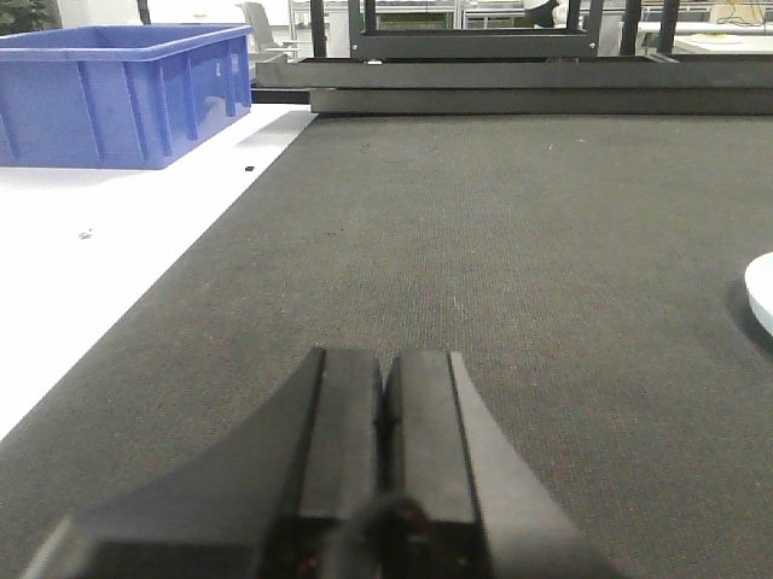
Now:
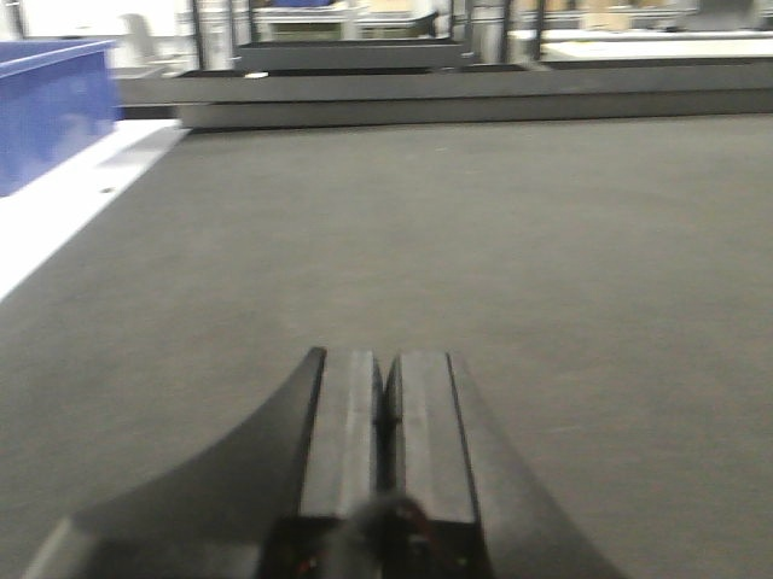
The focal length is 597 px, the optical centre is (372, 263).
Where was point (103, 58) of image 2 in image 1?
[245, 42]
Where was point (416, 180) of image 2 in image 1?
[560, 171]
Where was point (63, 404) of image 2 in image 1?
[253, 367]
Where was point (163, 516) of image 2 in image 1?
on the gripper
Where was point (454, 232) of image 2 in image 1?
[613, 226]
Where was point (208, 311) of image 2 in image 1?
[372, 289]
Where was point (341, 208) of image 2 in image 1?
[485, 195]
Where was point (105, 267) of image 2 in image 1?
[265, 240]
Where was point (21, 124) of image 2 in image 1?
[174, 103]
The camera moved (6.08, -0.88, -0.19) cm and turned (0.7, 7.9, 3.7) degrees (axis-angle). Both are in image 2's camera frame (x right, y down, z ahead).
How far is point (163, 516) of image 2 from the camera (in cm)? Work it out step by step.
Match in image 1: it moves with the camera, so can't triangulate
Depth by eye ≈ 6.4 cm
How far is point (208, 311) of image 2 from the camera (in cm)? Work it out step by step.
Match in image 1: (372, 289)
Lens distortion: small
With the camera's turn undone = (372, 289) rotated by (-0.7, -7.9, -3.7) degrees = (291, 299)
Shift in x = 291 − 208 = 83 px
Pixels from centre = 291 − 372 = -81 px
Depth = (focal length × move right − pixels from centre × move ahead) / shift = (597 × 6.08 − (-81) × (-0.19)) / 83 = (3629.76 − 15.39) / 83 = 3614.37 / 83 = 43.5 cm
